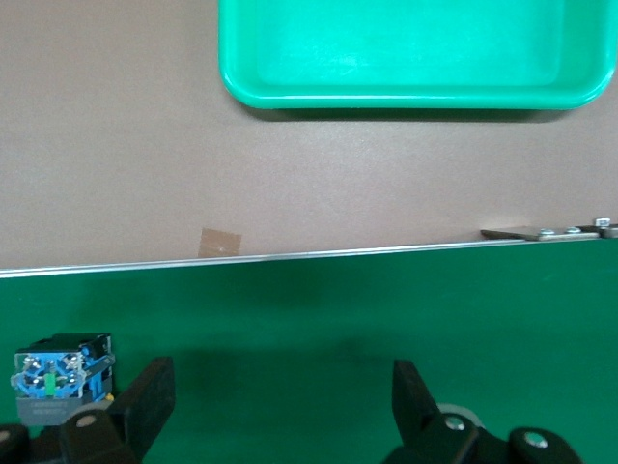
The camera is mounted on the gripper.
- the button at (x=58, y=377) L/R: Left
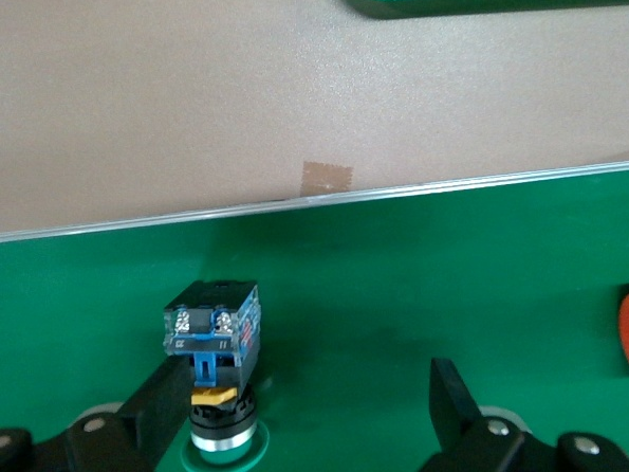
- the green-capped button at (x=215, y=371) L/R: Left
